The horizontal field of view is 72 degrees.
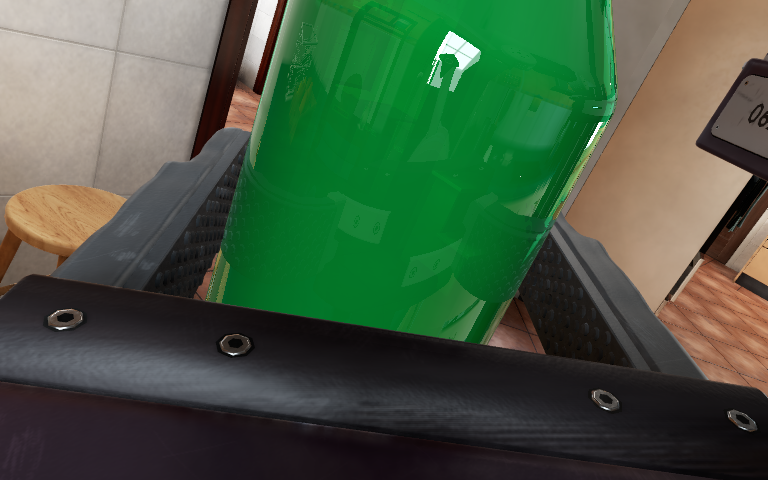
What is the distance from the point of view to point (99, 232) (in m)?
0.103

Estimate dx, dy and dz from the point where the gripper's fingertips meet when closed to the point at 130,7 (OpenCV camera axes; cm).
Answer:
(-63.1, -56.2, 114.3)

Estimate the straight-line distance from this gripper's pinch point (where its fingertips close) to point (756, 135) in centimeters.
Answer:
35.8

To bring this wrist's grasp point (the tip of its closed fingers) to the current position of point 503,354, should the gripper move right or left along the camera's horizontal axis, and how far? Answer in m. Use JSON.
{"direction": "right", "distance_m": 0.018}

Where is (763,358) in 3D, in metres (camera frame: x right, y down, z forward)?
(2.524, 0.788, 3.543)

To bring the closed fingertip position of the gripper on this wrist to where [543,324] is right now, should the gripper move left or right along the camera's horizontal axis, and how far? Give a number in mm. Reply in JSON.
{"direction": "right", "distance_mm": 43}

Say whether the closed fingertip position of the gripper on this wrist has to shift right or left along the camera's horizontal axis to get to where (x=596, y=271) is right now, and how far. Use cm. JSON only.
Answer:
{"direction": "right", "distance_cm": 5.3}

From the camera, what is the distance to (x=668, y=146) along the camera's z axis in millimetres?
2390

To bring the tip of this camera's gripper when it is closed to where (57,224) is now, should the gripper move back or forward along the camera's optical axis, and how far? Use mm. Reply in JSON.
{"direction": "forward", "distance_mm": 963}

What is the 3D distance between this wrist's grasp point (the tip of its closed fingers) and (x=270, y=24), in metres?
4.666

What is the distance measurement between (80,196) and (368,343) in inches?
55.53

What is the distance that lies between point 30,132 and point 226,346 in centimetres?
155.3

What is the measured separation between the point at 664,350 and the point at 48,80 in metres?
1.527

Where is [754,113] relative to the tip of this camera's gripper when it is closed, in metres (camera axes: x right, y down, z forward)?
(0.285, -0.080, 0.224)

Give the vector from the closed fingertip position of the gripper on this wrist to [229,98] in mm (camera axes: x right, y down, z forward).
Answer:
(-476, -419, 1459)

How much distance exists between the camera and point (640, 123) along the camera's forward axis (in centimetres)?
243.0

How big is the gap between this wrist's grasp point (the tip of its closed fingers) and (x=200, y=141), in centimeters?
160.4

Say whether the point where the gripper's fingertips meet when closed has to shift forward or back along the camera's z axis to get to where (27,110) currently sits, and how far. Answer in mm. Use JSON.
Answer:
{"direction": "forward", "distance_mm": 1112}

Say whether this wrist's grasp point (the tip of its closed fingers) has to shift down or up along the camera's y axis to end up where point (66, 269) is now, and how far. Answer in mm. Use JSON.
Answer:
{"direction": "down", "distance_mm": 22}

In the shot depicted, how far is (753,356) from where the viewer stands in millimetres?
3502
